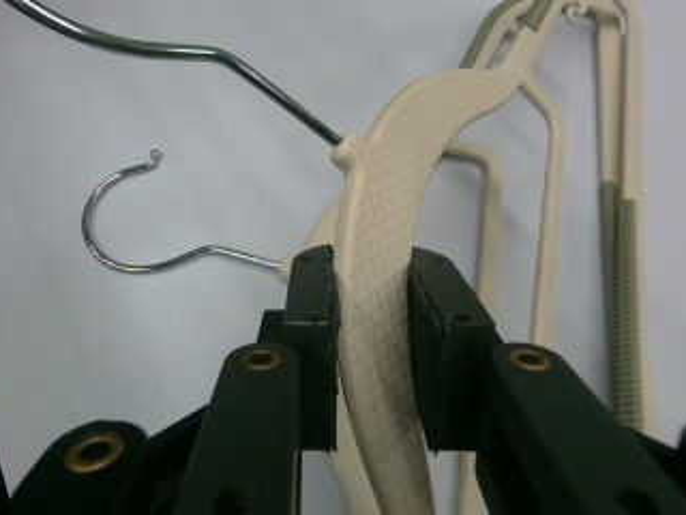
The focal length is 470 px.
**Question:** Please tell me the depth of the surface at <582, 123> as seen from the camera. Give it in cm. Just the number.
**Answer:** 21.8

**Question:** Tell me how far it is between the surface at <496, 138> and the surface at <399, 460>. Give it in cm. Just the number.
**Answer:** 16.2

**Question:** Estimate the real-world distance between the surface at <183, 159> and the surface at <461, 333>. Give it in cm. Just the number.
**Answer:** 14.9

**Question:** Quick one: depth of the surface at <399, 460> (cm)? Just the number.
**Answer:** 8.6

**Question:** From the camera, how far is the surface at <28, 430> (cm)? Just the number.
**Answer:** 13.3

